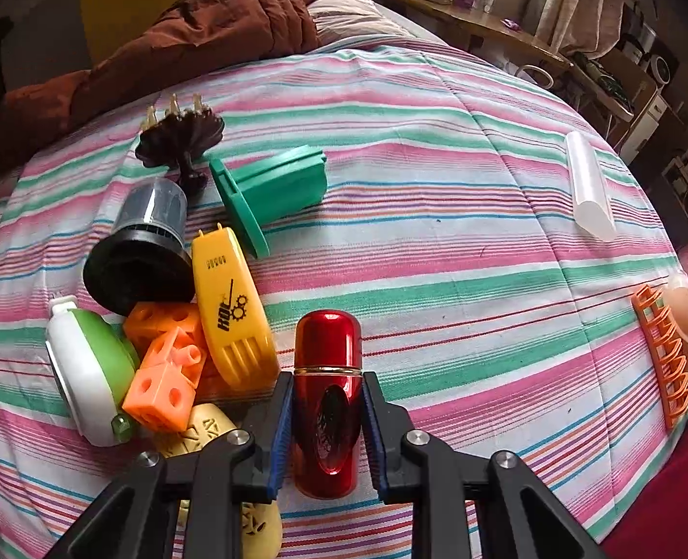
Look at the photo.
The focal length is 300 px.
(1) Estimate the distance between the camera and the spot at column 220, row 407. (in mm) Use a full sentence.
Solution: The distance from the camera to the spot at column 220, row 407 comes out to 118 mm.
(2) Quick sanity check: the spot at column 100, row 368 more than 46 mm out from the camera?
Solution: yes
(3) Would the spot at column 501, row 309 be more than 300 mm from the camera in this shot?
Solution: no
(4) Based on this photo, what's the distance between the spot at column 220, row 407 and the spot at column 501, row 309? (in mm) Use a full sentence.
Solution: The spot at column 501, row 309 lies at a distance from the spot at column 220, row 407 of about 157 mm.
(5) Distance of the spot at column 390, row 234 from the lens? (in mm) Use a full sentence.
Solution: The depth of the spot at column 390, row 234 is 172 mm.
